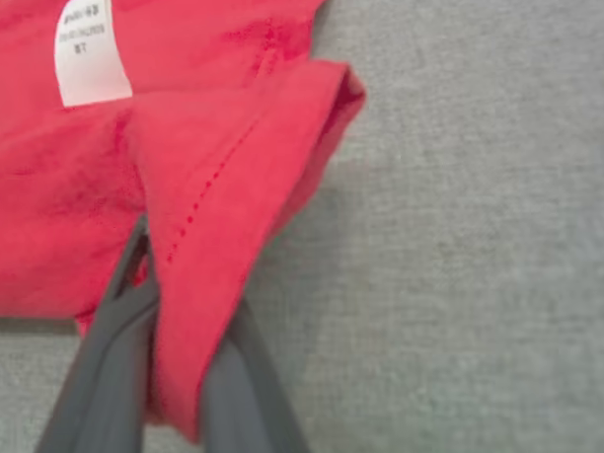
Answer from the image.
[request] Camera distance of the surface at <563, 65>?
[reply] Estimated at 15.3cm.
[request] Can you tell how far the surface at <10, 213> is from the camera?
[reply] I'd say 12.7cm.
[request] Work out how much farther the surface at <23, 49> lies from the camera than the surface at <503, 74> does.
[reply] 6.9cm.
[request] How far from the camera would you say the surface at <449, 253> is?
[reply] 12.8cm.
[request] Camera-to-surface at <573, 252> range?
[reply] Roughly 12.4cm.
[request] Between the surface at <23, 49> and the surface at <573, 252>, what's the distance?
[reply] About 24.7cm, straight-line.
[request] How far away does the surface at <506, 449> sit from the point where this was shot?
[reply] Roughly 10.6cm.
